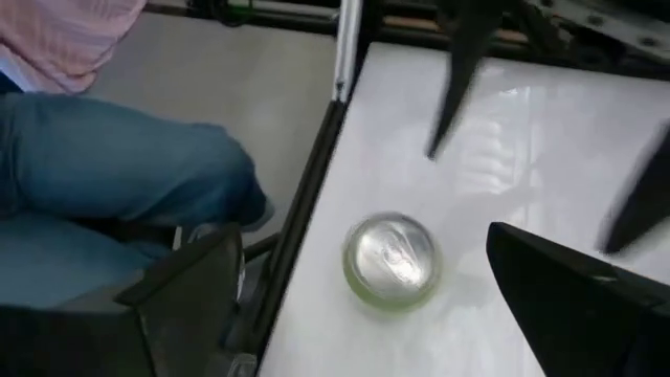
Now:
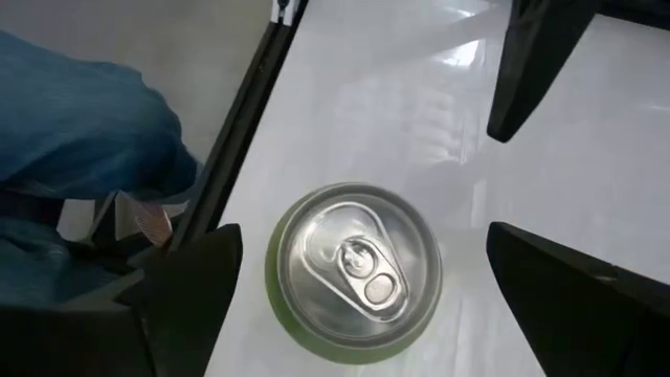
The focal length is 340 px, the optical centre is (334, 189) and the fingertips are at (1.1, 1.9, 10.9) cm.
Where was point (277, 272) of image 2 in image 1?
[351, 264]
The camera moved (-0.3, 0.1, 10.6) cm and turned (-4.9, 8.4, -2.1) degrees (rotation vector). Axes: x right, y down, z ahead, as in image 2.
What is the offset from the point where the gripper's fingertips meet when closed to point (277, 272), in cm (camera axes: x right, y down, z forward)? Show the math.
Match in image 1: (351, 264)
Lens distortion: small
With the camera's turn undone = (351, 264) rotated by (4.9, -8.4, 2.1) degrees = (299, 234)
Shift in y = 234 - 272 = -38 px
Pixels from centre = 234 - 189 = 45 px
Depth = (focal length * move down - pixels from centre * move ahead) / shift = (340 * 0.1 - 45 * 10.6) / (-38) = (34 - 477) / (-38) = -443 / (-38) = 11.7 cm
Right of the camera = (x - centre x) * depth / focal length = (277 - 334) * 11.7 / 340 = -2.0 cm
Down from the camera = (y - centre y) * depth / focal length = (272 - 189) * 11.7 / 340 = 2.9 cm
Offset = (right, down, depth) - fingertips = (-2.0, 2.9, 11.7) - (1.1, 1.9, 10.9) = (-3.1, 1.0, 0.8) cm
Would the fingertips close on that exact spot? maybe
